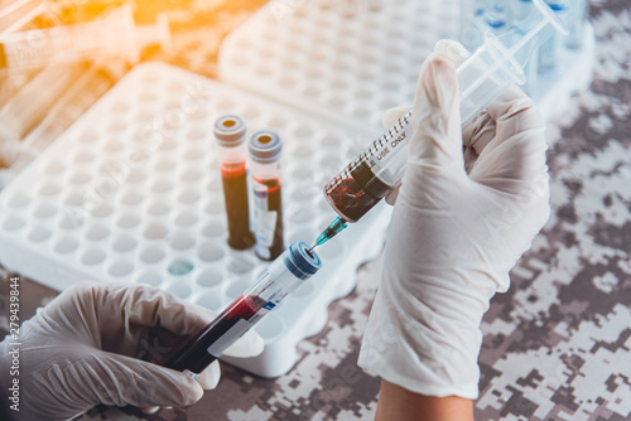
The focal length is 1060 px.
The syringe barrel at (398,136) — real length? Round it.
It's about 10 centimeters long.
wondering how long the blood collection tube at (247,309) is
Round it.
around 7 centimeters
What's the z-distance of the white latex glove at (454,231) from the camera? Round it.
The white latex glove at (454,231) sits about 41 centimeters away.
